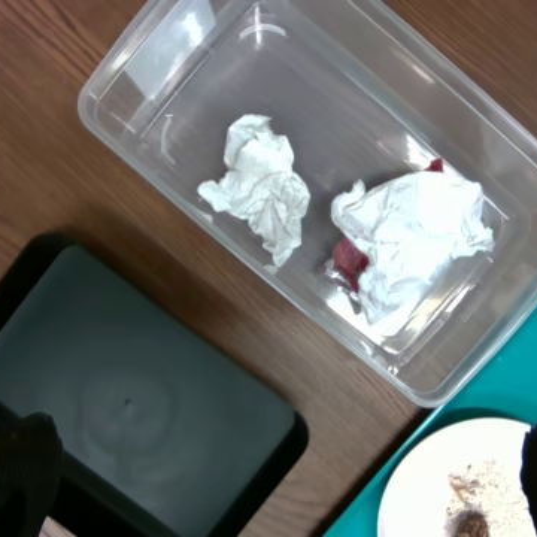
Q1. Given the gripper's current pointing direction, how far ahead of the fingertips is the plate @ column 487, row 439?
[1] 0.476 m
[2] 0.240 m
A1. 2

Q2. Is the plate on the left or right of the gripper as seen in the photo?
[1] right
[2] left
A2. 1

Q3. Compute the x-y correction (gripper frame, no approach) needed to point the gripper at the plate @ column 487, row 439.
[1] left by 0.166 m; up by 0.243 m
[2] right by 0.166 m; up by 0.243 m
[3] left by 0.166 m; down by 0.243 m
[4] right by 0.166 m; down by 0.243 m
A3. 4

